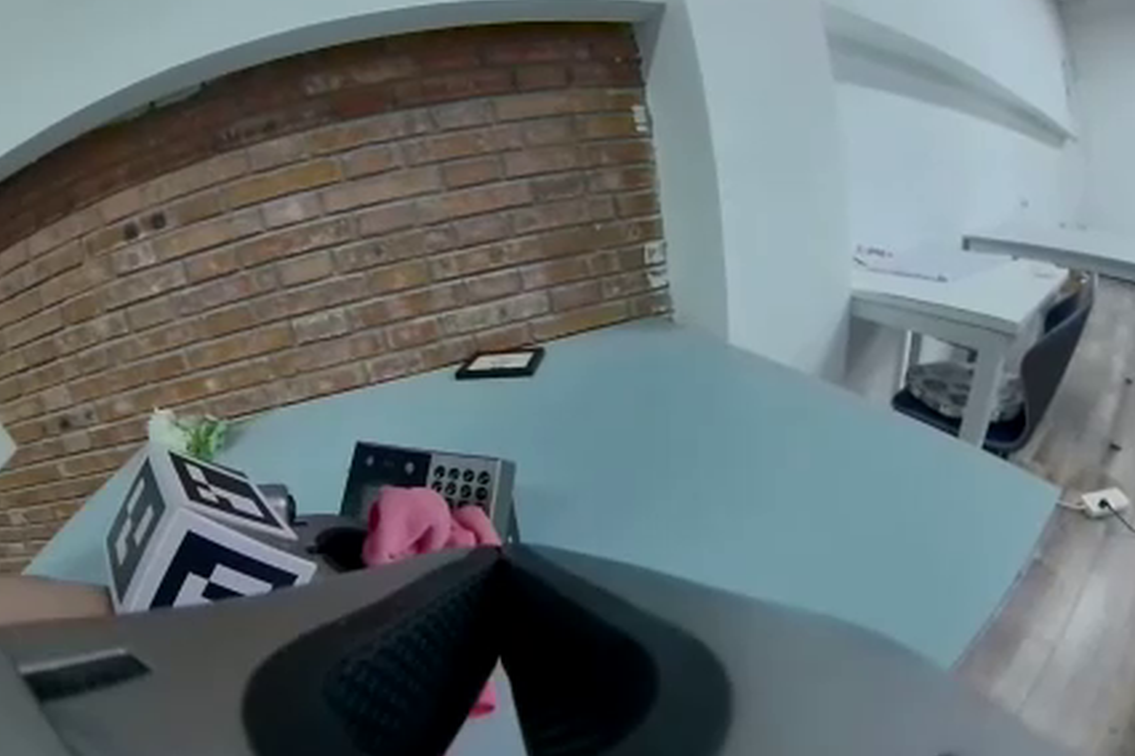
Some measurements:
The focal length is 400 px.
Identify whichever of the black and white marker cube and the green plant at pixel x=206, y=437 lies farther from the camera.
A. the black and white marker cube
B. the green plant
B.
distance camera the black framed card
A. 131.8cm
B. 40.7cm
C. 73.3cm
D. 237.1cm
C.
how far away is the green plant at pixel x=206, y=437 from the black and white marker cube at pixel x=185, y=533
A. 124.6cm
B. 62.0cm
B.
